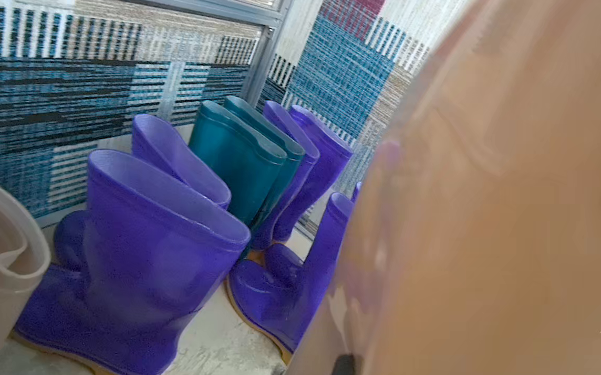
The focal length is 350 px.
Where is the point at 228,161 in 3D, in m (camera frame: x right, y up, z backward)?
(-0.109, 0.040, -0.594)

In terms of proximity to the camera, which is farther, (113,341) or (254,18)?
(254,18)

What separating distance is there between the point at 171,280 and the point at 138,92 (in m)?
0.408

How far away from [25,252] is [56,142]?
0.371 m

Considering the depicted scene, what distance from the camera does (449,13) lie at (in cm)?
66.9

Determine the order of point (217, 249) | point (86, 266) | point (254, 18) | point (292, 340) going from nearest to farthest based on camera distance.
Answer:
1. point (217, 249)
2. point (86, 266)
3. point (292, 340)
4. point (254, 18)

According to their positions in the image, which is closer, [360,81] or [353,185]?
[360,81]

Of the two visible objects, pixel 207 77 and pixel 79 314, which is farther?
pixel 207 77

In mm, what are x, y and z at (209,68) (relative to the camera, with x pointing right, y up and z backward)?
(-187, 242, -804)

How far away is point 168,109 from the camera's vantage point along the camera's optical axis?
2.561ft

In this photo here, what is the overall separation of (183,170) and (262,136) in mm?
177

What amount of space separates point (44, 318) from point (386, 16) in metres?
0.737

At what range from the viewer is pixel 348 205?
1.727 ft

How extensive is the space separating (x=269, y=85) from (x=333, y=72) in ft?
0.603

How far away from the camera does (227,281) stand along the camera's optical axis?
0.681 metres

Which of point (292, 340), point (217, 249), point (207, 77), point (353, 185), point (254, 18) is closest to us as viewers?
point (217, 249)

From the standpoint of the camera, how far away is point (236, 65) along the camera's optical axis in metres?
0.870

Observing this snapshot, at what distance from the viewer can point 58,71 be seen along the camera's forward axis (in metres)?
0.561

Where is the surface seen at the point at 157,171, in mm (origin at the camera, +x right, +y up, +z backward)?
(-143, 16, -401)

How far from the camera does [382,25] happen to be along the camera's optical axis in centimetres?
74.5

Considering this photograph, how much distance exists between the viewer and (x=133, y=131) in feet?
1.519

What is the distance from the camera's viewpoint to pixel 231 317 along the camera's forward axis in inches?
25.14

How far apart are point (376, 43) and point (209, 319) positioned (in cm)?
61.1
